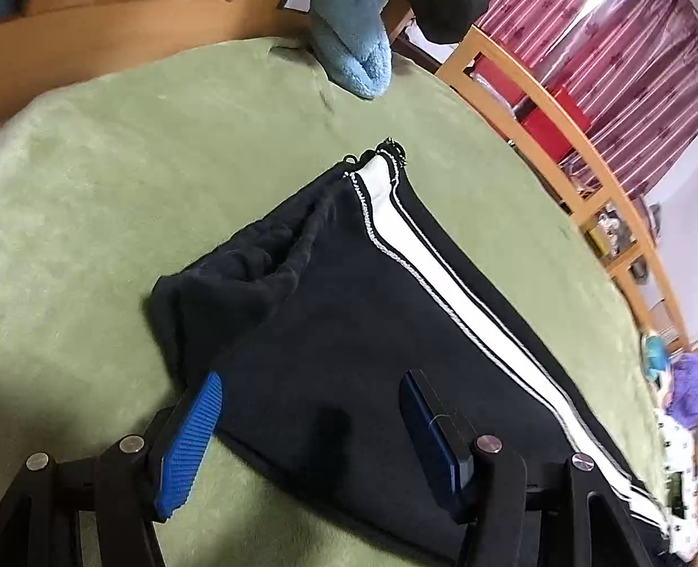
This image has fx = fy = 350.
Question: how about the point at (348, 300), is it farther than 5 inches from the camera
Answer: yes

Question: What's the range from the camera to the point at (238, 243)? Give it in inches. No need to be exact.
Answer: It's roughly 6 inches from the lens.

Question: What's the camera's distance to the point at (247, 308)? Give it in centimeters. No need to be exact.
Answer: 13 centimeters or so.

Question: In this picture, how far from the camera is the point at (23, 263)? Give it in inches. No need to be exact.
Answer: Roughly 4 inches.

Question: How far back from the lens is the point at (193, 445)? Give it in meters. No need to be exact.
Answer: 0.08 meters from the camera.

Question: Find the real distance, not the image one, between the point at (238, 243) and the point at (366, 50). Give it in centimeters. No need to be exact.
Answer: That's roughly 42 centimeters.

